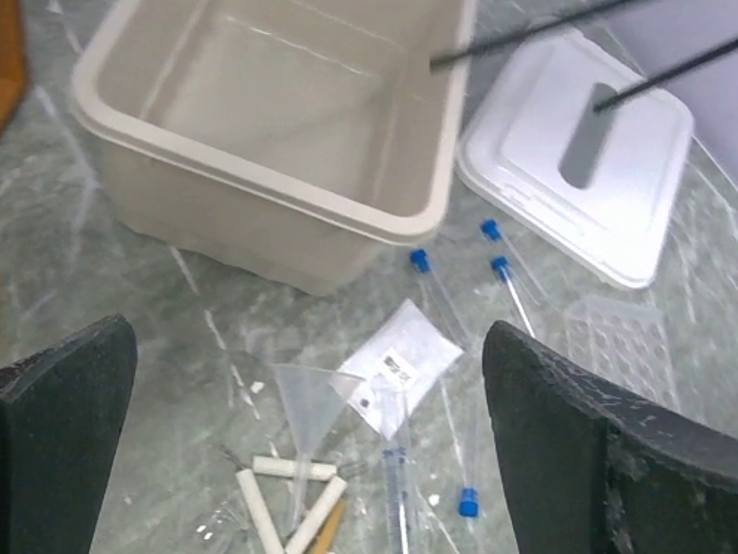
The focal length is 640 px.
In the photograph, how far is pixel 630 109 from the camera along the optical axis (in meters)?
0.70

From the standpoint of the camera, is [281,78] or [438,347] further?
[281,78]

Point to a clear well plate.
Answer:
[618,341]

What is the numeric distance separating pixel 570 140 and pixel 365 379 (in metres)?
0.34

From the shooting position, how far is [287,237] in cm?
38.7

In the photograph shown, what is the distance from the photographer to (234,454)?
40.7cm

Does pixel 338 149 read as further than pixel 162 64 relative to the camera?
Yes

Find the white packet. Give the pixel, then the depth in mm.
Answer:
[403,347], 484 mm

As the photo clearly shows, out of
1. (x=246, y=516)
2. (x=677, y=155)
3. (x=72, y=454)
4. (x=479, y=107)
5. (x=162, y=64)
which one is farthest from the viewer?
(x=677, y=155)

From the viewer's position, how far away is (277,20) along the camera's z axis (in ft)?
1.85

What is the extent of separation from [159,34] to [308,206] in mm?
182

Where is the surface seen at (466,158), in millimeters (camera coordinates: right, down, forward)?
(87, -106, 580)

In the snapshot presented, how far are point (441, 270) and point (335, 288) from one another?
0.378ft

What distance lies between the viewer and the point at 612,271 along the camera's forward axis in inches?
23.04

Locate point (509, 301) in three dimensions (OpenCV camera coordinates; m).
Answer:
(0.116, 0.020, 0.542)

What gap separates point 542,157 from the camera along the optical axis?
0.61 meters

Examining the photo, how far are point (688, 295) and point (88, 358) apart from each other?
24.19 inches

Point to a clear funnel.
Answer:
[317, 392]

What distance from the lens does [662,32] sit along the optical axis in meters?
0.79

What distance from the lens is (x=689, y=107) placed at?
31.35 inches
